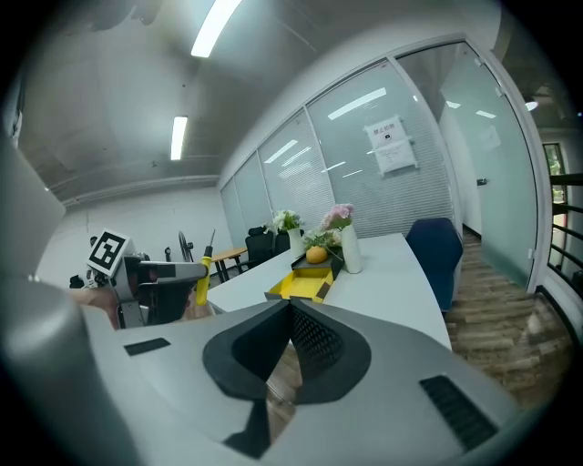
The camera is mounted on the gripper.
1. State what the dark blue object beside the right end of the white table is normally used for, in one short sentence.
It is a chair, normally used for sitting on.
2. The screwdriver at (202,289) to the point at (344,186), how far? (in m) Format: JSON
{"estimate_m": 1.46}
3. the depth at the point at (194,238)? (in m) Format: JSON
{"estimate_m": 3.42}
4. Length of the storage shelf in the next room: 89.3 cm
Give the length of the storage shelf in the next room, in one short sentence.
The storage shelf in the next room is 89.3 cm long.
5. So how far away from us is the point at (344,186) in this picture? (in m) Format: JSON
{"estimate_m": 1.33}
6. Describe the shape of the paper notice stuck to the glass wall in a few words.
Roughly rectangular
7. What distance separates the screwdriver at (202,289) from the camera? (in m) Format: JSON
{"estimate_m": 0.20}
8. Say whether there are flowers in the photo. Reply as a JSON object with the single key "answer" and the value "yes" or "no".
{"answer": "yes"}
